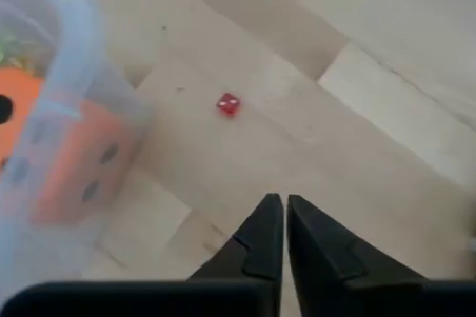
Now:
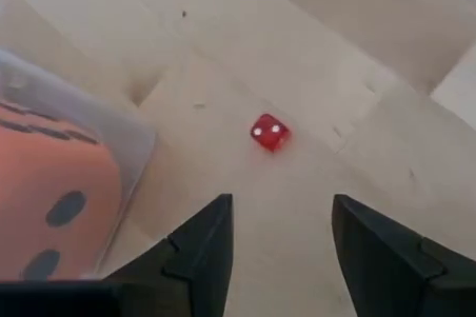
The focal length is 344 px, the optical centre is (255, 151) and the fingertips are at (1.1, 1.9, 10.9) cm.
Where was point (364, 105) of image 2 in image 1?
[281, 88]
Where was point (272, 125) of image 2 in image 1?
[231, 100]
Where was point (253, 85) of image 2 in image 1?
[215, 75]
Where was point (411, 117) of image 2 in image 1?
[307, 94]
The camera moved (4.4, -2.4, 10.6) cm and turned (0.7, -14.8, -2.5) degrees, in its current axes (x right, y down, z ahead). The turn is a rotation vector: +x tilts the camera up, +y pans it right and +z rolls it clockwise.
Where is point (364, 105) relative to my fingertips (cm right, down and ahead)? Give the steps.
In image 1: (281, 88)
Lens distortion: small
With the camera's turn undone = (281, 88) rotated by (-0.7, 14.8, 2.5) degrees = (377, 92)
Shift in x = 377 - 364 = 13 px
Pixels from centre = 377 - 255 = 122 px
Depth = (focal length · move right - pixels from centre · move ahead) / shift = (344 · 4.4 - 122 · 10.6) / 13 = (1513.6 - 1293.2) / 13 = 220.4 / 13 = 17.0 cm
Right of the camera = (x - centre x) · depth / focal length = (364 - 255) · 17.0 / 344 = 5.4 cm
Down from the camera = (y - centre y) · depth / focal length = (105 - 151) · 17.0 / 344 = -2.3 cm
Offset = (right, down, depth) - fingertips = (5.4, -2.3, 17.0) - (1.1, 1.9, 10.9) = (4.3, -4.2, 6.1) cm
Between the fingers? no
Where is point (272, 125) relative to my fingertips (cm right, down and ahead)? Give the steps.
In image 1: (231, 100)
Lens distortion: small
With the camera's turn undone = (231, 100) rotated by (-0.7, 14.8, 2.5) degrees = (323, 104)
Shift in x = 323 - 272 = 51 px
Pixels from centre = 323 - 255 = 68 px
Depth = (focal length · move right - pixels from centre · move ahead) / shift = (344 · 4.4 - 68 · 10.6) / 51 = (1513.6 - 720.8) / 51 = 792.8 / 51 = 15.5 cm
Right of the camera = (x - centre x) · depth / focal length = (272 - 255) · 15.5 / 344 = 0.8 cm
Down from the camera = (y - centre y) · depth / focal length = (125 - 151) · 15.5 / 344 = -1.2 cm
Offset = (right, down, depth) - fingertips = (0.8, -1.2, 15.5) - (1.1, 1.9, 10.9) = (-0.3, -3.1, 4.6) cm
Between the fingers? no
